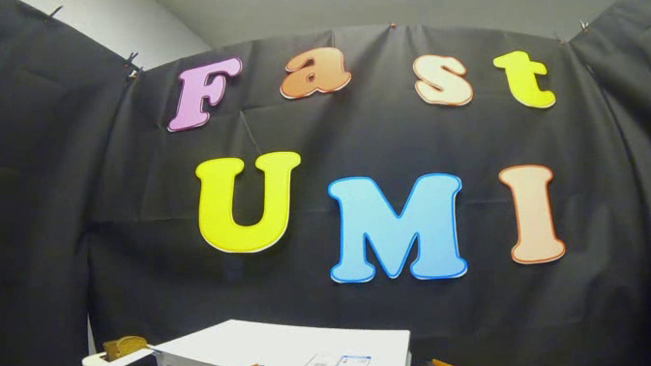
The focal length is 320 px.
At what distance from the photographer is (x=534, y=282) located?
628 mm

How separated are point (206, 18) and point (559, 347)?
288.4cm

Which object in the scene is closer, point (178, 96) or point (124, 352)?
point (124, 352)

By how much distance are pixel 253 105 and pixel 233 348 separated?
784 mm

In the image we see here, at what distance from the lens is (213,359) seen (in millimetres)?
364

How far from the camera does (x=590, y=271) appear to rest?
0.575m

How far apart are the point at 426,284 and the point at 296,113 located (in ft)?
2.125

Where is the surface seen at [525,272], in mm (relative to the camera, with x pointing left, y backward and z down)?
(-513, -643, 237)

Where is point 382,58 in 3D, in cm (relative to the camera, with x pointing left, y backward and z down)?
(-17.5, -92.7, -46.5)

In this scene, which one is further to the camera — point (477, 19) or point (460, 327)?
point (477, 19)

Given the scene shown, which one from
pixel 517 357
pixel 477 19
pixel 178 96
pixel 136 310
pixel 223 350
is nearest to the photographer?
pixel 223 350

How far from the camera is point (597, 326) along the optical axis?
51.0 cm

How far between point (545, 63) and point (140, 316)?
1.629 metres

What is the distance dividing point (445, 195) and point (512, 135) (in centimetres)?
29.5

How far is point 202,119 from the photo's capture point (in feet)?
3.114

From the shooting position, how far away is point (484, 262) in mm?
683

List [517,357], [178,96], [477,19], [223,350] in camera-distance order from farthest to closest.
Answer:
[477,19] > [178,96] > [517,357] > [223,350]

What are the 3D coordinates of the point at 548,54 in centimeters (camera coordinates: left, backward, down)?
(-75.1, -79.7, -56.2)

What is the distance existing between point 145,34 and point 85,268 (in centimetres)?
171.5

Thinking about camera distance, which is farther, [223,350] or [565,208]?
[565,208]

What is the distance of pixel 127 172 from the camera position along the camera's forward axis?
37.12 inches

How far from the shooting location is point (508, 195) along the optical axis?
2.357 ft

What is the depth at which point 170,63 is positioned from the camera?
1093 mm
